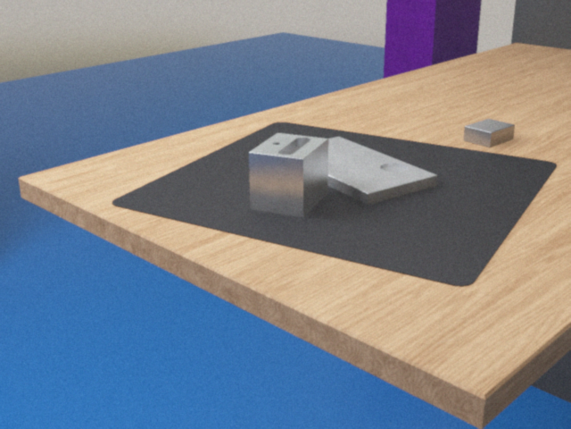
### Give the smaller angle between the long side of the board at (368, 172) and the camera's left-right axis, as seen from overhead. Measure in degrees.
56

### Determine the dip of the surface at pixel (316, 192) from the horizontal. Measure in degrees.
90

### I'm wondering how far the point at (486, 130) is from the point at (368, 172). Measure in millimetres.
224

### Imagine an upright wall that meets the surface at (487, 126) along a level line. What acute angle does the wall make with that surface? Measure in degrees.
89

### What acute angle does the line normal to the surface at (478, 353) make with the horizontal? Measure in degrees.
90

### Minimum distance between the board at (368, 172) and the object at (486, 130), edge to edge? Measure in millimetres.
155

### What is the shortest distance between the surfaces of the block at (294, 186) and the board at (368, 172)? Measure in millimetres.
15

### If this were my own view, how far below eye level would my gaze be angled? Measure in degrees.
23

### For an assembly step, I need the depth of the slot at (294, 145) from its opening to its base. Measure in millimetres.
10

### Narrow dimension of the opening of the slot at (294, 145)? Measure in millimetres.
17

